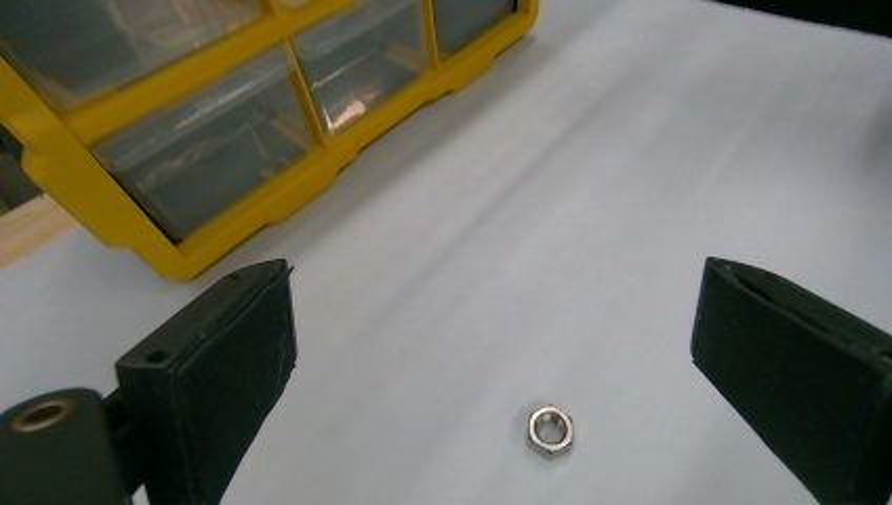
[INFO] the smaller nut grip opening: 0.021 m
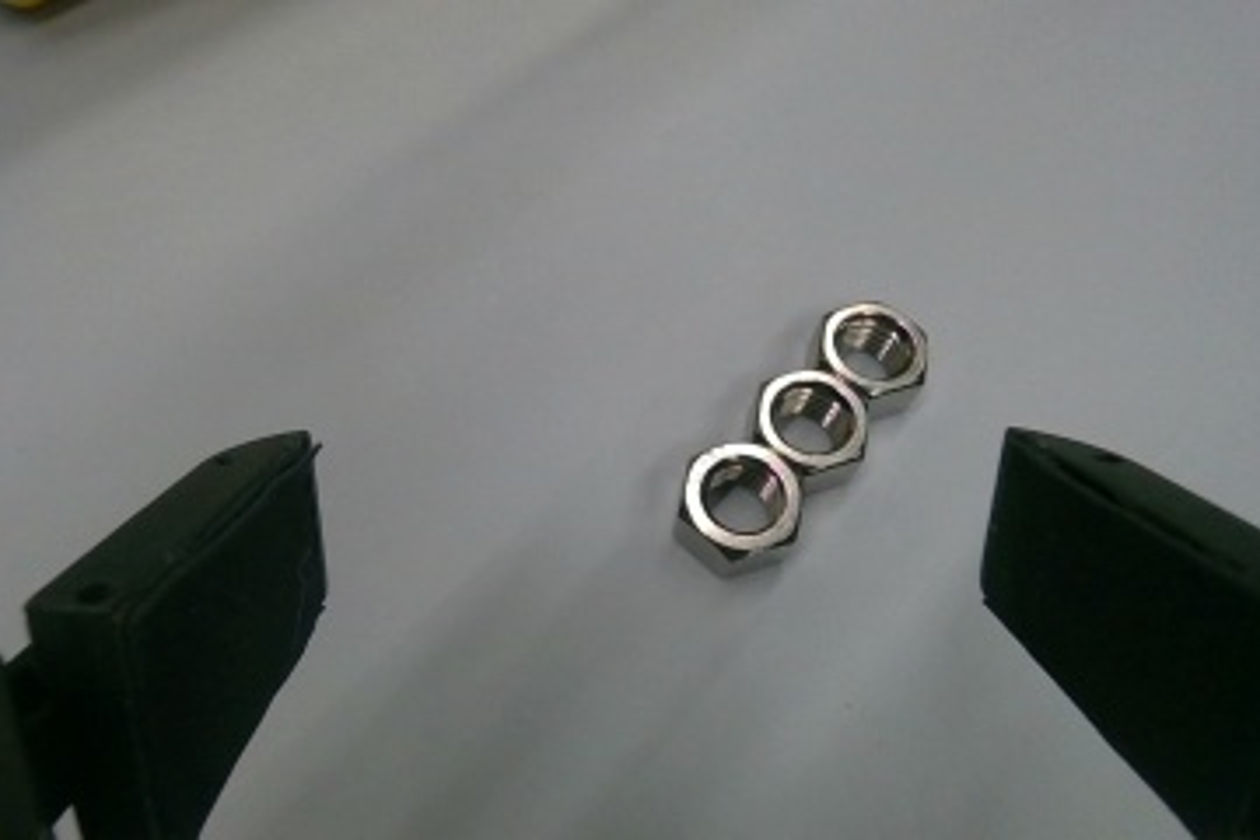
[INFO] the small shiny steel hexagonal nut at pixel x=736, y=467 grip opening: 0.021 m
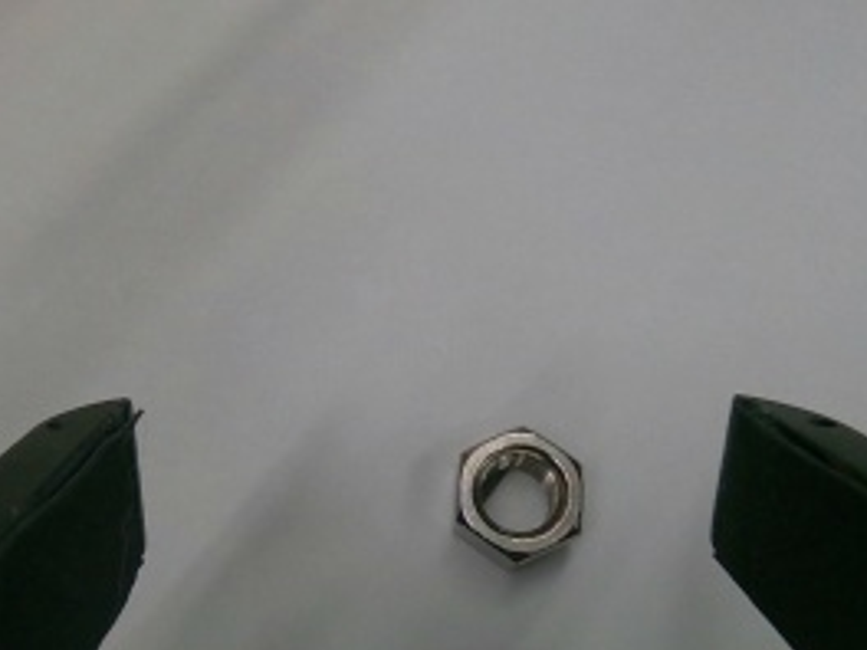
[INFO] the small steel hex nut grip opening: 0.020 m
